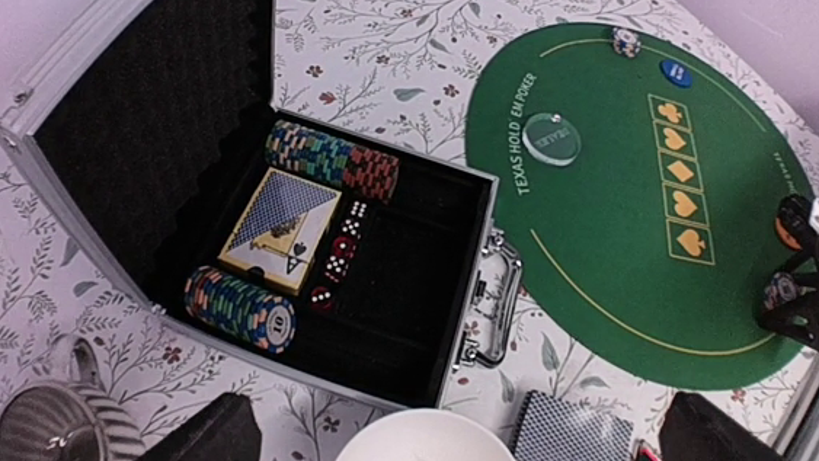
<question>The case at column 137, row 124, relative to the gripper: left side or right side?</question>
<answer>I'm going with left.</answer>
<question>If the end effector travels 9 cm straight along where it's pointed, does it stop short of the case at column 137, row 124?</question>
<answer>Yes.</answer>
